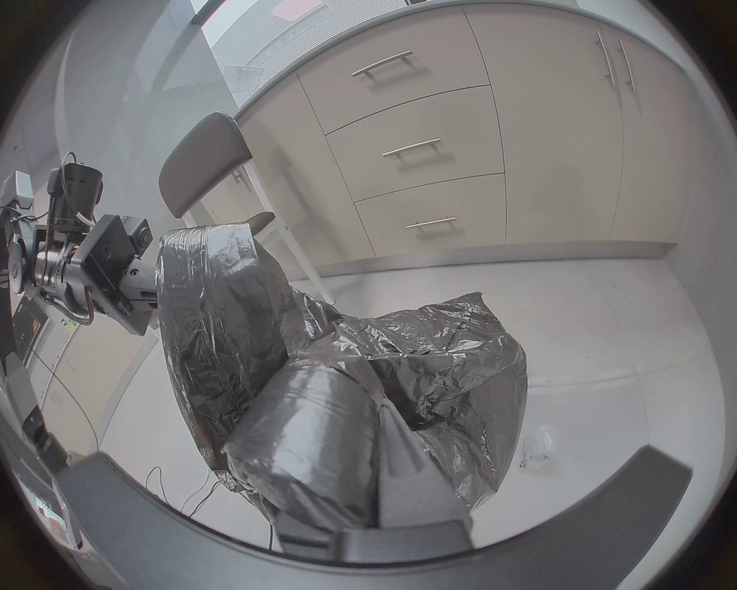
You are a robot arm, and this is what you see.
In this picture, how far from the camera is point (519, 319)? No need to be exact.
47 cm
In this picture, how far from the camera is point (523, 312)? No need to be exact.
48 cm
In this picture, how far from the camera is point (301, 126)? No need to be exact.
46 cm
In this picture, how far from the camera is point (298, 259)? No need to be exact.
67 cm
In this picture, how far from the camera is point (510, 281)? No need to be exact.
57 cm
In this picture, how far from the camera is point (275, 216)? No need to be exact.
55 cm
